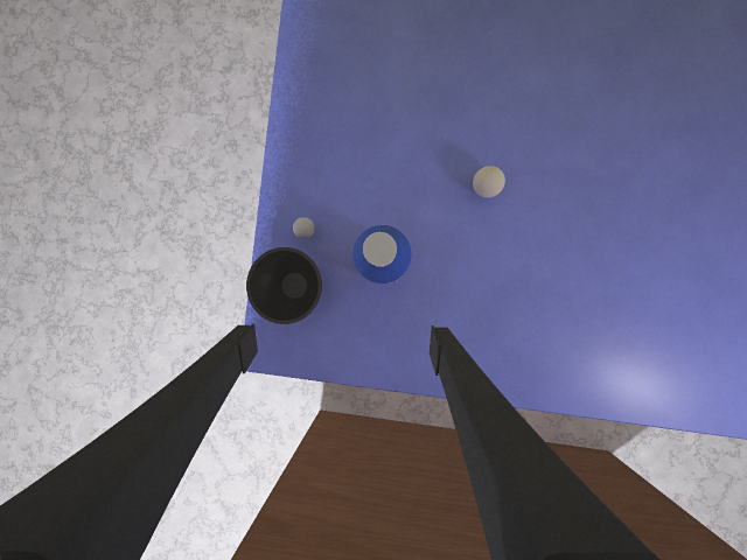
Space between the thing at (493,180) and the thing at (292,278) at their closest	22.8 centimetres
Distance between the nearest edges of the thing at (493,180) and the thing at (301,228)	21.8 centimetres
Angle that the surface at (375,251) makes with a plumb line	90 deg
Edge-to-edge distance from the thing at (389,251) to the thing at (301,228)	7.5 centimetres
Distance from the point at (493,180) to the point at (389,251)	20.7 centimetres
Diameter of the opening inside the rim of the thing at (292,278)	8.8 centimetres
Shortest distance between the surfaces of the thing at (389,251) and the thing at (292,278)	5.2 centimetres
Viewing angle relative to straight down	4 deg
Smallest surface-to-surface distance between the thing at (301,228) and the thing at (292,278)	2.6 centimetres
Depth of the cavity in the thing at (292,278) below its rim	4.4 centimetres
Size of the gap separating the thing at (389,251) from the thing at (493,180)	11.9 centimetres
